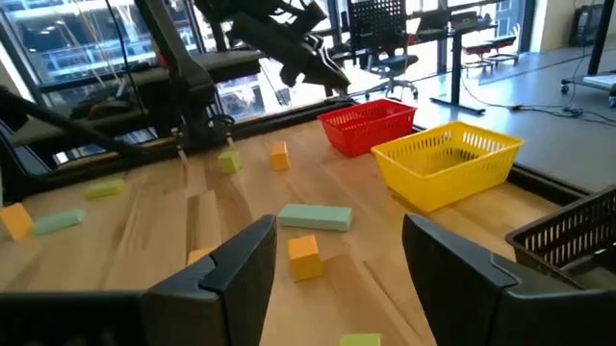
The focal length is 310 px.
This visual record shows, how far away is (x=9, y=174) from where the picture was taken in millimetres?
583

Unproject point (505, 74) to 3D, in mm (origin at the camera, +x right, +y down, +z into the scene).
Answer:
(2488, -1299, 4013)

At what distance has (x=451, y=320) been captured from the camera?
2.97 inches

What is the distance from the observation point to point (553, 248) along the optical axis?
0.264 m

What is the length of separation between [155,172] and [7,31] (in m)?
3.467

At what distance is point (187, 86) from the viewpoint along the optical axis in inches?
24.91

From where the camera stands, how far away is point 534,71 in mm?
3950

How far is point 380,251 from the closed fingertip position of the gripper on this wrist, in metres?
0.234

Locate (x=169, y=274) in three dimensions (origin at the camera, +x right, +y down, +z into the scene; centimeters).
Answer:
(-16.0, 11.1, 34.4)

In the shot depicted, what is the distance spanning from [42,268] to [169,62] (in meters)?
0.431

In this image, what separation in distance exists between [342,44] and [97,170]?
2.266m

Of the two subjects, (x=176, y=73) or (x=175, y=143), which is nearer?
(x=176, y=73)

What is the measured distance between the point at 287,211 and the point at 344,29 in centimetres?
247.5

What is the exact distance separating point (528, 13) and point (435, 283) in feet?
17.729

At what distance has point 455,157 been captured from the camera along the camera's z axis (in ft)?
1.519

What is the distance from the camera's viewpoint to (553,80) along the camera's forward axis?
352.2 centimetres

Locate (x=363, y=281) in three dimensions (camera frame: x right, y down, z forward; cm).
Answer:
(4.6, 10.1, 29.4)

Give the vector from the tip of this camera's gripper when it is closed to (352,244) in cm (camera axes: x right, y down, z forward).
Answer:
(3.2, 5.9, 23.3)

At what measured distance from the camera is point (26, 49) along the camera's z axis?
2891mm

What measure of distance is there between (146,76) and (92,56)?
2.854m

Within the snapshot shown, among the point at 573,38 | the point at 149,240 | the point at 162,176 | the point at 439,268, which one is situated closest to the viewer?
the point at 439,268

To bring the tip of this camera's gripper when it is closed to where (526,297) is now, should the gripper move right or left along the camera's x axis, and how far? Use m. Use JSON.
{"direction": "right", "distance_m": 0.027}

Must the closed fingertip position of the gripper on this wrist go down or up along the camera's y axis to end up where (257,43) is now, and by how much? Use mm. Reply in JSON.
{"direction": "up", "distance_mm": 241}

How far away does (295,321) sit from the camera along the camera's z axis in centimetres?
26.6

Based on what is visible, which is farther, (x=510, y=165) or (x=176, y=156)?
(x=176, y=156)

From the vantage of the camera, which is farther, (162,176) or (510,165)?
(162,176)

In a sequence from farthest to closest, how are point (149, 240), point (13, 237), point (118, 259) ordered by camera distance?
point (13, 237) > point (149, 240) > point (118, 259)
